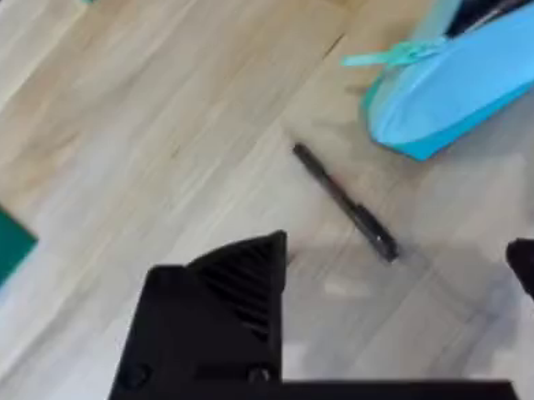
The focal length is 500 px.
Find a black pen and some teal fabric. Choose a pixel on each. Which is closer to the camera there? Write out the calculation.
Black pen: pixel (366, 223), depth ~ 41.0 cm
Teal fabric: pixel (451, 79), depth ~ 35.7 cm
Comparison: 35.7 < 41.0
Answer: teal fabric
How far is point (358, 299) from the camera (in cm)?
40.6
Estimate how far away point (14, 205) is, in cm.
46.3
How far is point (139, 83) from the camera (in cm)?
47.0
